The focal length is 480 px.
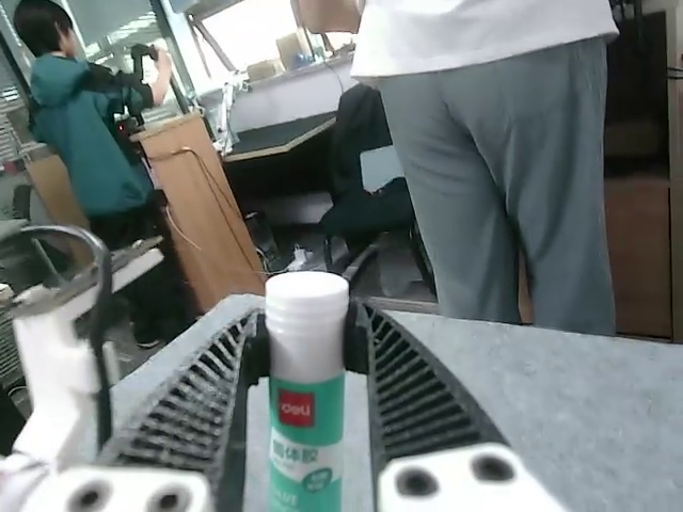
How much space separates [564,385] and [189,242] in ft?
5.45

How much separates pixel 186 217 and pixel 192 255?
0.513 feet

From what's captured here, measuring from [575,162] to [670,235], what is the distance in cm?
53.3

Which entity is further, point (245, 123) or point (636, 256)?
point (245, 123)

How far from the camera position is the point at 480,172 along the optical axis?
766 mm

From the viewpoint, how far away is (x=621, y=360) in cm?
44.8

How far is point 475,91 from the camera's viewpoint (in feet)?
2.23

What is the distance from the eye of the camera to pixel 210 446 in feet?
0.28

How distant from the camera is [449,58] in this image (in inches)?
26.18

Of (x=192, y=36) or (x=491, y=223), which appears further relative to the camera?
(x=192, y=36)

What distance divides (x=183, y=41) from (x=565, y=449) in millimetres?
2644

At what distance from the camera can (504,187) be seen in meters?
0.75

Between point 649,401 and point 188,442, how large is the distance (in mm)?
430

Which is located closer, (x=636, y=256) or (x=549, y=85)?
(x=549, y=85)

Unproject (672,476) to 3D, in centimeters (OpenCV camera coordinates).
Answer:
(23.6, 15.7, 33.4)

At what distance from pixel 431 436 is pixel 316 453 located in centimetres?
4.6

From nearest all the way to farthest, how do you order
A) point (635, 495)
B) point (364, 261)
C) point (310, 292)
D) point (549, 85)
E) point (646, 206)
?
1. point (310, 292)
2. point (635, 495)
3. point (549, 85)
4. point (646, 206)
5. point (364, 261)

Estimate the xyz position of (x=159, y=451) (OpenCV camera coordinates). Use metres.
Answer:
(-0.031, 0.035, 0.085)

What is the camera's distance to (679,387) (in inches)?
15.76

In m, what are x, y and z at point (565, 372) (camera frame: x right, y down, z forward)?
(0.216, 0.113, 0.454)

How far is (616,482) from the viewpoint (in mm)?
342

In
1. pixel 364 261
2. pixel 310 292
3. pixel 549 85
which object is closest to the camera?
pixel 310 292

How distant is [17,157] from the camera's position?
2170 mm
